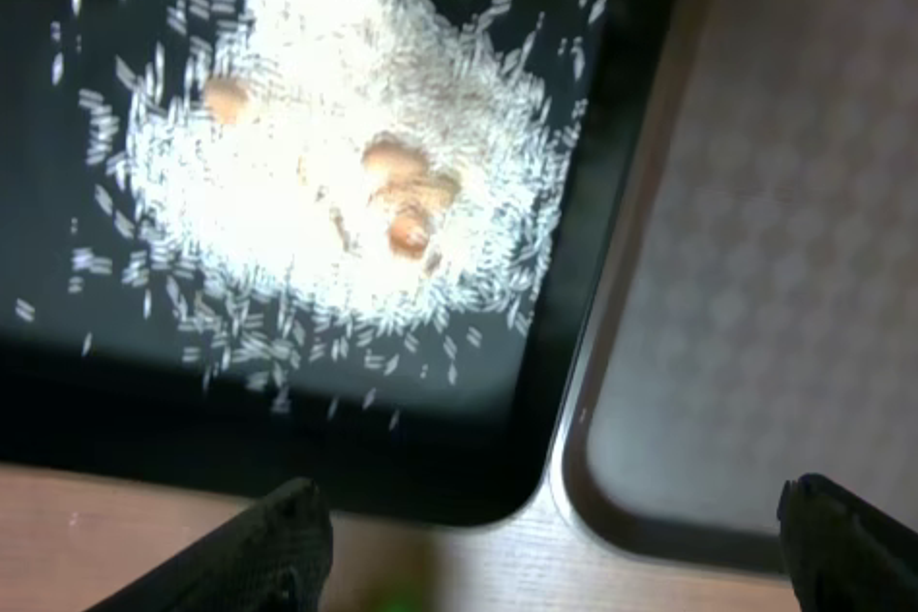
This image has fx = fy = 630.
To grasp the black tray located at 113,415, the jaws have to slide left.
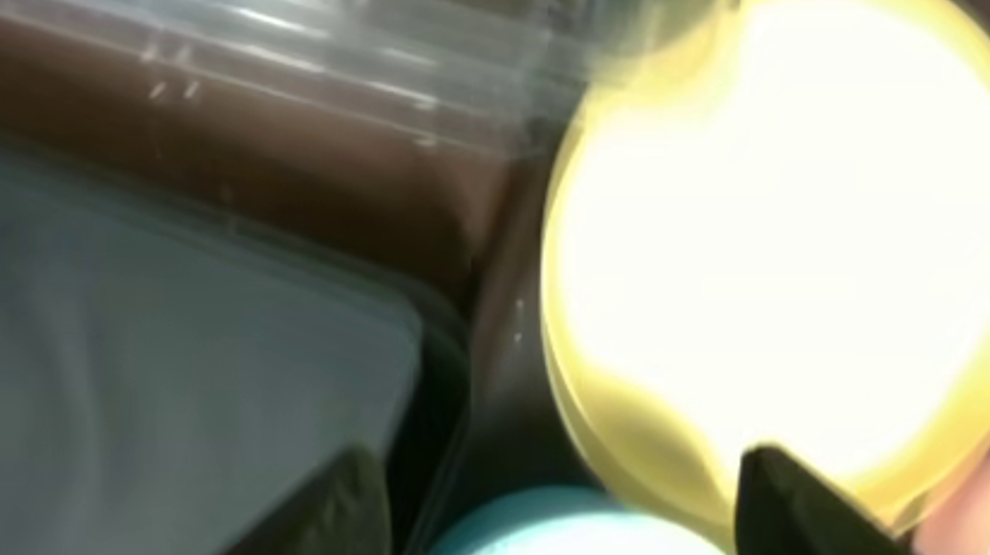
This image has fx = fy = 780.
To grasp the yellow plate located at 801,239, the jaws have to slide right.
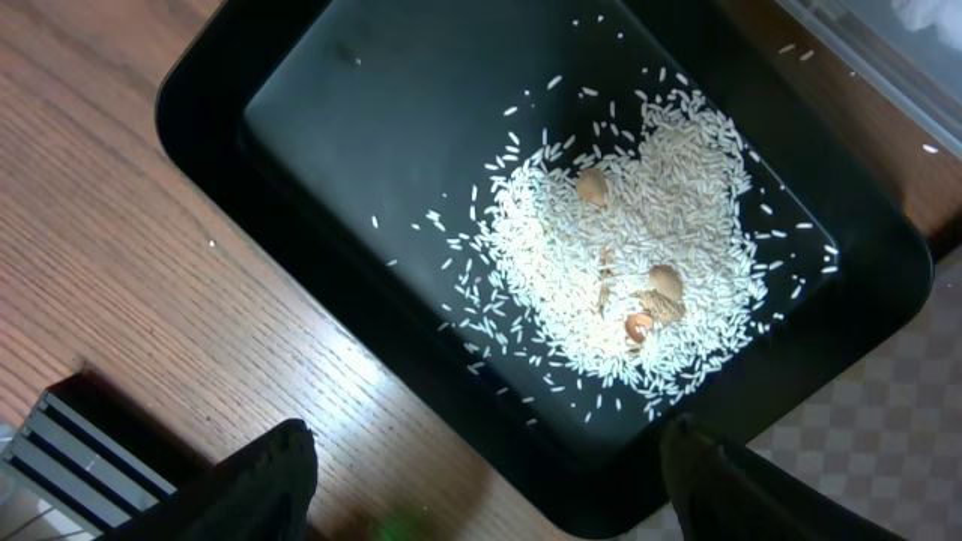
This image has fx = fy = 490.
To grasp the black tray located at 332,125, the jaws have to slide left.
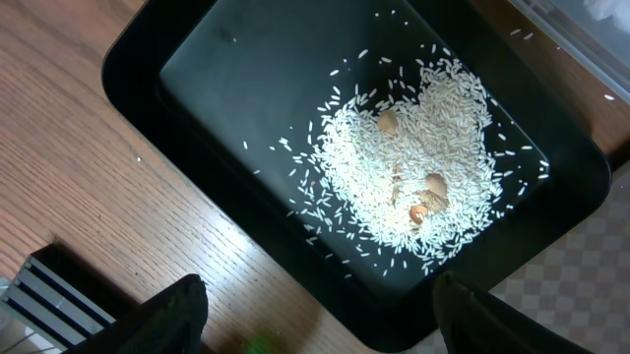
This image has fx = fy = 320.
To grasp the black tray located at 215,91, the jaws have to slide left.
